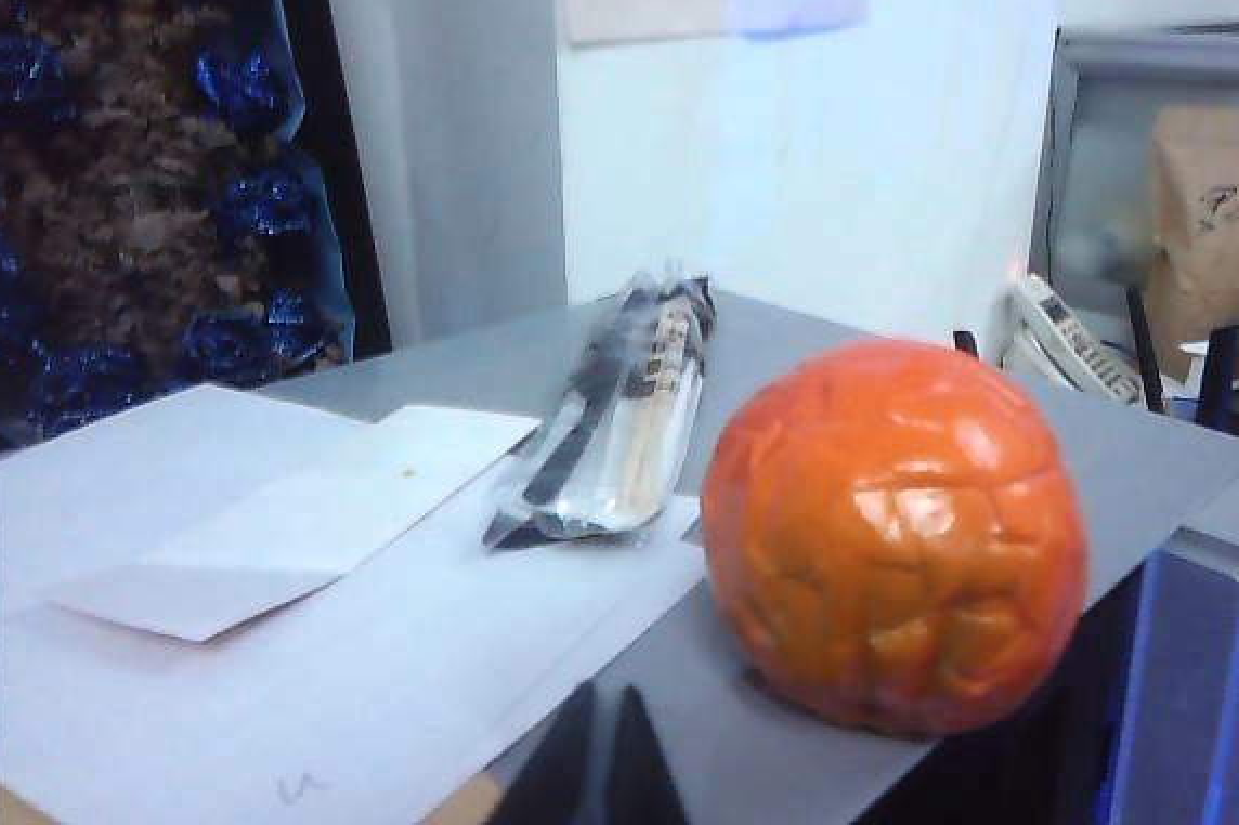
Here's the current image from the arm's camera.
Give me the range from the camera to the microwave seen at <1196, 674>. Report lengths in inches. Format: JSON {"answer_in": 10.9}
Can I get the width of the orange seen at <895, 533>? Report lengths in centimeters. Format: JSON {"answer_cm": 7.0}
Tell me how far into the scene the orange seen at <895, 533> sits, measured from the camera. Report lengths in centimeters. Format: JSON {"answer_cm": 16.7}
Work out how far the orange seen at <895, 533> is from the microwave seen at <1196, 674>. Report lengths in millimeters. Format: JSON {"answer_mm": 166}
